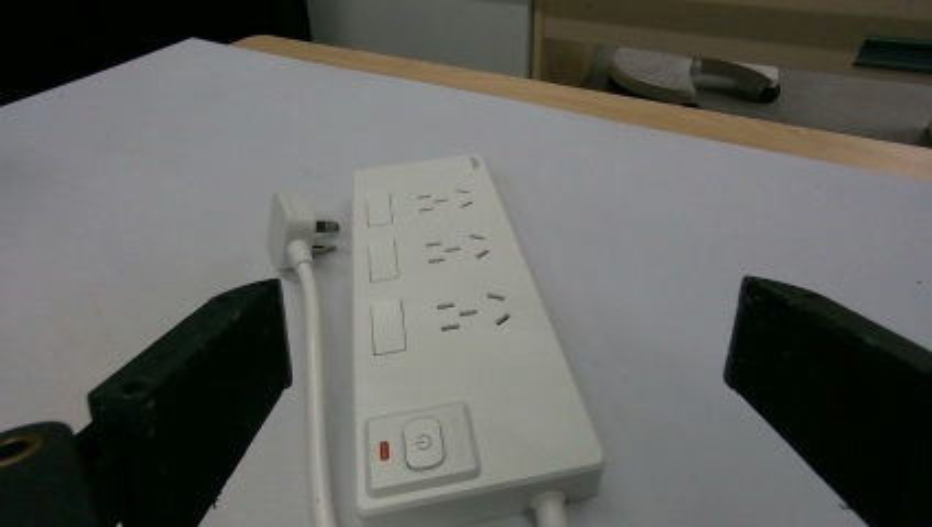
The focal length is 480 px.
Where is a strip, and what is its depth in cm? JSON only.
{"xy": [462, 330], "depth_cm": 20.2}
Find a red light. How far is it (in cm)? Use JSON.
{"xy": [385, 451], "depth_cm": 16.2}
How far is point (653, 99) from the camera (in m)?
1.605
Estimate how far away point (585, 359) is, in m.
0.218
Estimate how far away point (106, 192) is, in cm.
34.3
